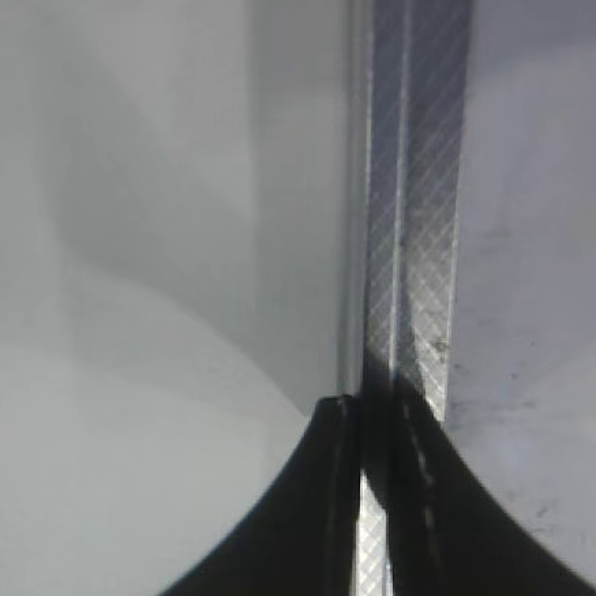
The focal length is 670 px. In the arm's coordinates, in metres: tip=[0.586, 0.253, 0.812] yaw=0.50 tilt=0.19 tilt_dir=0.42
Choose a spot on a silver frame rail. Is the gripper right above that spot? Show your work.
Silver frame rail: pixel (409, 172)
Spot straight below the gripper: (364, 432)
Gap right in the image ≈ 0.007 m
Gap up in the image ≈ 0.051 m
Image right, in the arm's axes = (cos(yaw), sin(yaw)) = (cos(0.50), sin(0.50)) = (0.878, 0.479)
Image up, in the arm's axes = (-sin(yaw), cos(yaw)) = (-0.479, 0.878)
Move = gap right * image right + gap up * image up = 0.007 * (0.878, 0.479) + 0.051 * (-0.479, 0.878) = (-0.018, 0.048) m
Target = tip + move = (0.586, 0.253) + (-0.018, 0.048) = (0.568, 0.301) m
Distance to move = sqrt((-0.018)^2 + 0.048^2) = 0.051 m
Lined up (within 0.02 m)? 0.051 >= 0.02, so no
